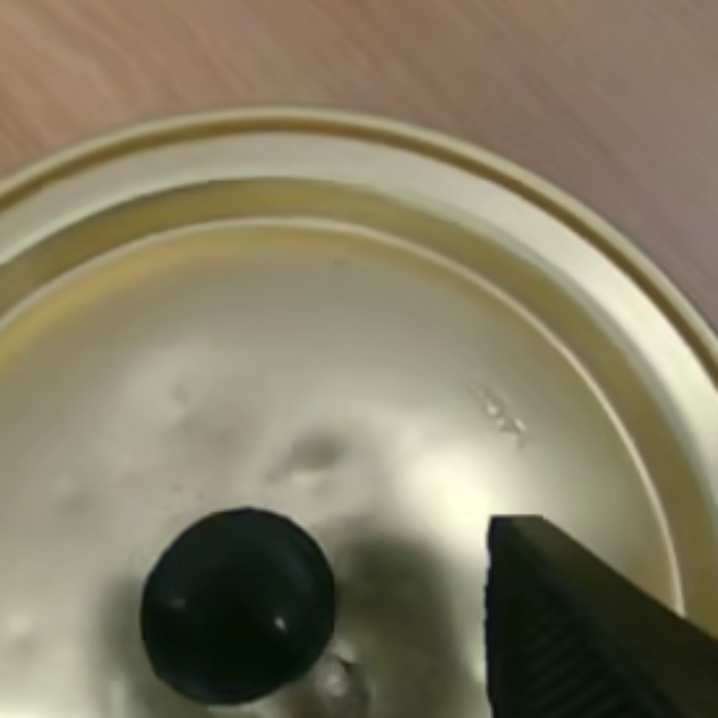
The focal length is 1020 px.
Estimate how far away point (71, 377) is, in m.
0.151
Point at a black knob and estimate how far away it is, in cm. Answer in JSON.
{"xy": [267, 586], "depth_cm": 13.1}
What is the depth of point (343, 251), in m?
0.158
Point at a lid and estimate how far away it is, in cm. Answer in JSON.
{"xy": [335, 325], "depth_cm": 15.4}
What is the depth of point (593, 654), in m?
0.083
